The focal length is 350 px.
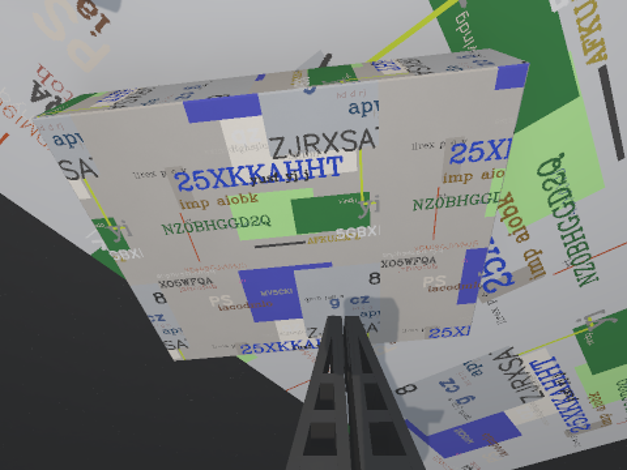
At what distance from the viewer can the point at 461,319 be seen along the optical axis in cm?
22.0

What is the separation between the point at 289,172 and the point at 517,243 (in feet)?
0.565

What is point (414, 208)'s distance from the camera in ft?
0.564

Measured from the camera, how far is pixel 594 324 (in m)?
0.284

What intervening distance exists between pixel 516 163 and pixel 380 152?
10.1 centimetres

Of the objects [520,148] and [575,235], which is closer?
[520,148]

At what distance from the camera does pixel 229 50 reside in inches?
6.60

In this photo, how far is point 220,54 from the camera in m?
0.169

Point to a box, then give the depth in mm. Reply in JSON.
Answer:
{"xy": [298, 197], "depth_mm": 169}

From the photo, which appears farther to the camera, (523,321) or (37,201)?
(523,321)

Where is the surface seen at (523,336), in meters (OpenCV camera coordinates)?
(0.181, 0.087, 0.293)

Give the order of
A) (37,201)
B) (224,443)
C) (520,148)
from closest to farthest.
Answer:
1. (520,148)
2. (37,201)
3. (224,443)

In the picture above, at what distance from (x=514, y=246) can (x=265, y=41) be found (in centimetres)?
20.2

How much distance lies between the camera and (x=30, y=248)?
1250mm

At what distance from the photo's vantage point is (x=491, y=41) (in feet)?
0.538

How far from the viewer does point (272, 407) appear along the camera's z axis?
1.883 m

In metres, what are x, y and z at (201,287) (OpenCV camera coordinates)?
(-0.064, 0.031, 0.203)

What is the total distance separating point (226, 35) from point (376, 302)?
0.162 m
